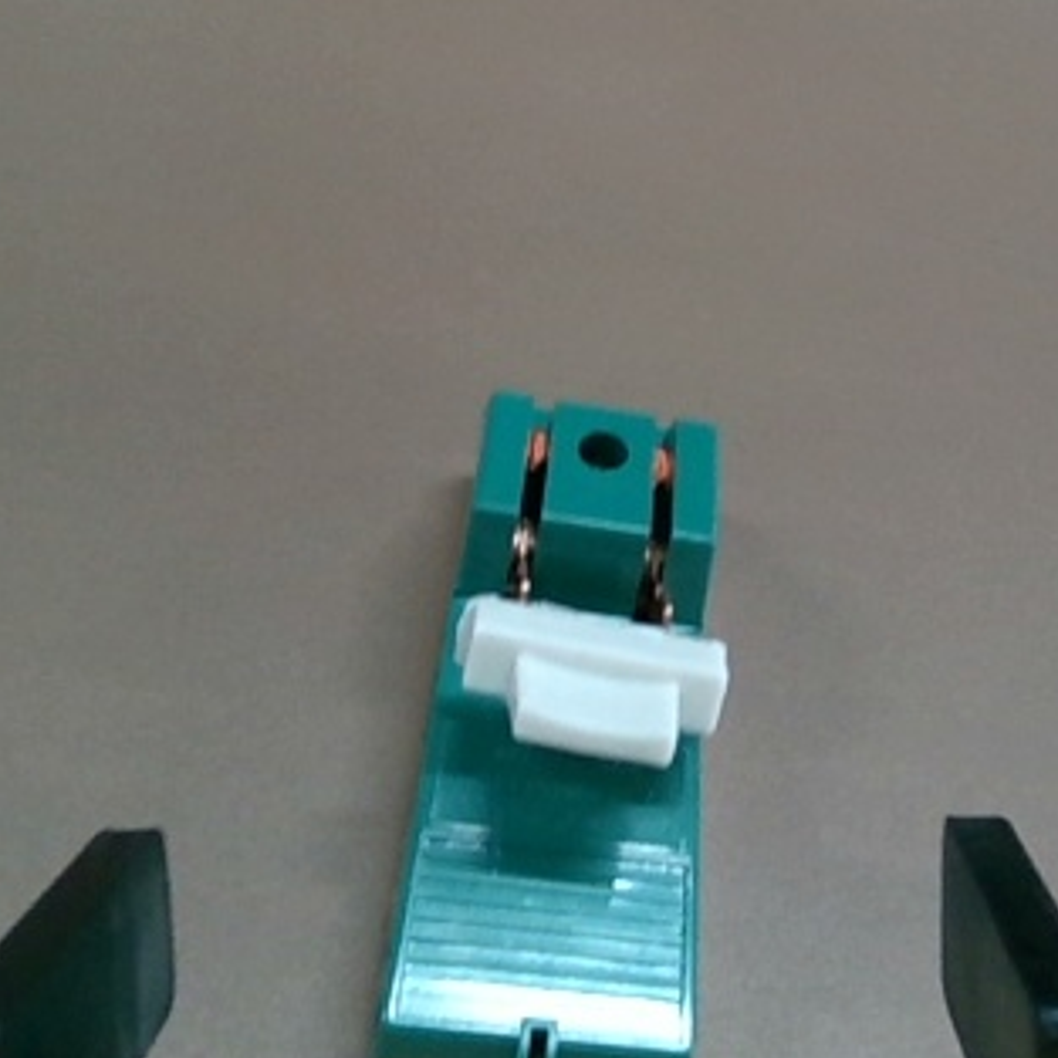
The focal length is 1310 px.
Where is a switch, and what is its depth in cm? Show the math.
Position in the image: (556, 806)
Opposite edges: (425, 746), (700, 782)
Apparent size = √((700 - 425)² + (782 - 746)²) = 277 px
True size ≈ 4.1 cm
Depth = focal length × true size / apparent size = 1310 × 4.1 / 277 = 19.4 cm
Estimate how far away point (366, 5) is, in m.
0.382
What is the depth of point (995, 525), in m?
0.287
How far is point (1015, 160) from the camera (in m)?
0.391
